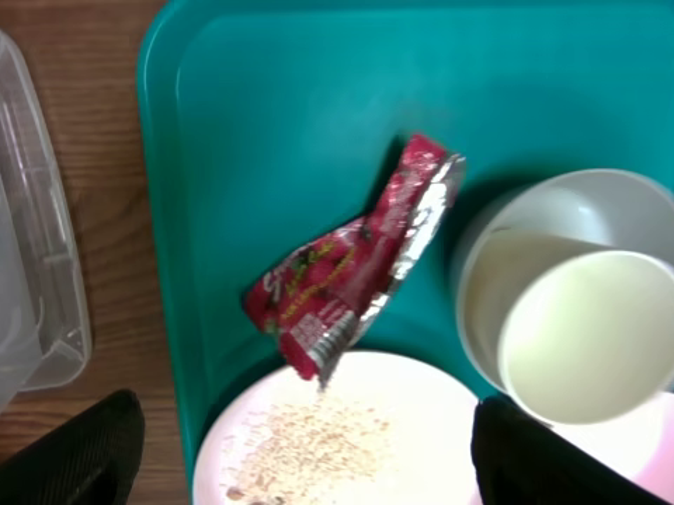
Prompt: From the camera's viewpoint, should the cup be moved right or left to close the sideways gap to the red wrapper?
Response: left

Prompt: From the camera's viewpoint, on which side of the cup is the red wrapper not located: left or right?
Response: right

